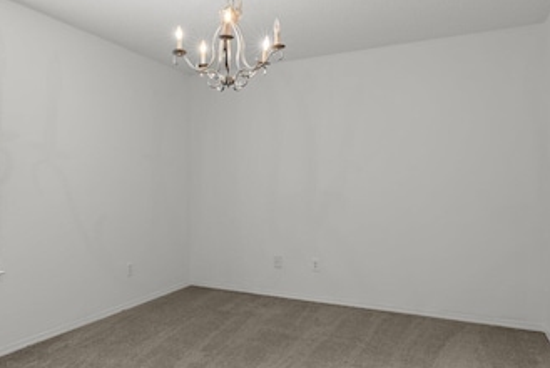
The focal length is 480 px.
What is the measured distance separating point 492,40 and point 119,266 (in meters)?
3.98

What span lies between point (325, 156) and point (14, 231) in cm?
316

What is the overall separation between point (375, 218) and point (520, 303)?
4.50 feet

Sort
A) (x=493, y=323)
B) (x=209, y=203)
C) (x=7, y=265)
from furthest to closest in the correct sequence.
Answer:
1. (x=209, y=203)
2. (x=493, y=323)
3. (x=7, y=265)

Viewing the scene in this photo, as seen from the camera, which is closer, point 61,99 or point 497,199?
point 61,99

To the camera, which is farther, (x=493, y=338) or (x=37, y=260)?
(x=493, y=338)

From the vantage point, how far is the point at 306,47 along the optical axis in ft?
15.9

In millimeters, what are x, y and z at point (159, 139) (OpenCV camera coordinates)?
(-1289, -488, 5078)

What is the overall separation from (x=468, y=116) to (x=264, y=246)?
237cm

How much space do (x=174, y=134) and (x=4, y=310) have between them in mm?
2774

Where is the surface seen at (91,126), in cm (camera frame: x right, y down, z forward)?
(-166, -52, 402)

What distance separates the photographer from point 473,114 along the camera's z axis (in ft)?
15.6

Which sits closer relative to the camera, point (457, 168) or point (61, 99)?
point (61, 99)

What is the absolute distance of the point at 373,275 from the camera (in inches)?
199

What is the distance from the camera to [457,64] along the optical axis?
15.7 ft

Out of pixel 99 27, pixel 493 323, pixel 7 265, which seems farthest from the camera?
pixel 493 323

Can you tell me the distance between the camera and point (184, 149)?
18.3 feet

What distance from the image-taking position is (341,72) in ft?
16.8

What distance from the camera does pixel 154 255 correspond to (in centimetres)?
501

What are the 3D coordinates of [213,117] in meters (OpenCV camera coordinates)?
(-0.77, -0.78, 5.59)

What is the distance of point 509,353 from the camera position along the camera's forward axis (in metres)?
3.92

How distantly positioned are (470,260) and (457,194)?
1.98 feet

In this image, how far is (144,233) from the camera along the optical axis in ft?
15.8
